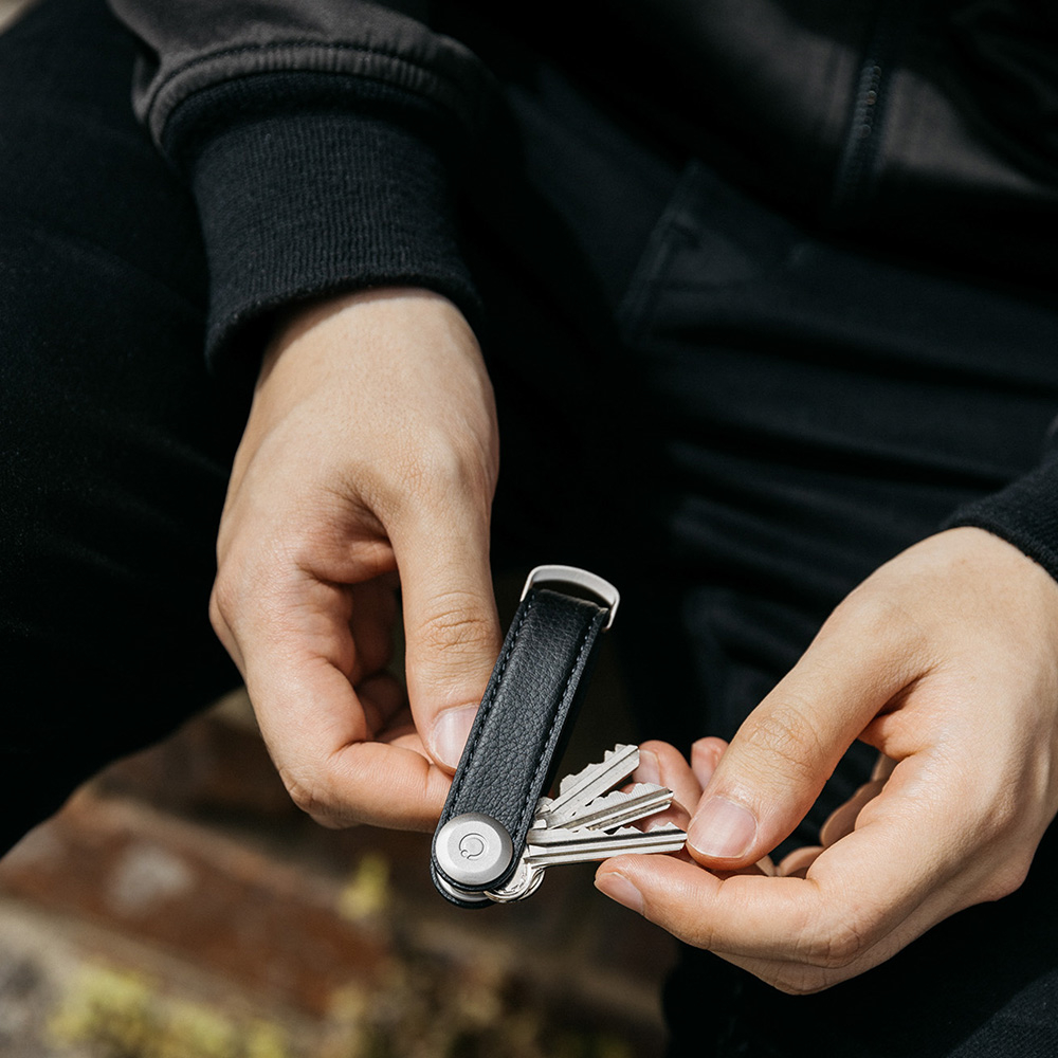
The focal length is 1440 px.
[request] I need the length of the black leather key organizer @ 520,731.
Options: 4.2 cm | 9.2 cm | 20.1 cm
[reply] 9.2 cm
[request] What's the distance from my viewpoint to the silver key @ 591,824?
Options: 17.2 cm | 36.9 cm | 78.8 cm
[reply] 36.9 cm
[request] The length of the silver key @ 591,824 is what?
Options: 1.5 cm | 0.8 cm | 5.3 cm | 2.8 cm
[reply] 5.3 cm
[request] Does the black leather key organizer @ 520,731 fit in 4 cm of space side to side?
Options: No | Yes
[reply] Yes
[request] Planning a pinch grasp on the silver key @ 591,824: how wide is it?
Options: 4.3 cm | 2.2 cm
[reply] 2.2 cm
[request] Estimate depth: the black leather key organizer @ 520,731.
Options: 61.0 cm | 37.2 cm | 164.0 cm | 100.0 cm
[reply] 37.2 cm
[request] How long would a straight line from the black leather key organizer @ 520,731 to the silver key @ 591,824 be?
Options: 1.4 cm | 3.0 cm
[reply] 3.0 cm
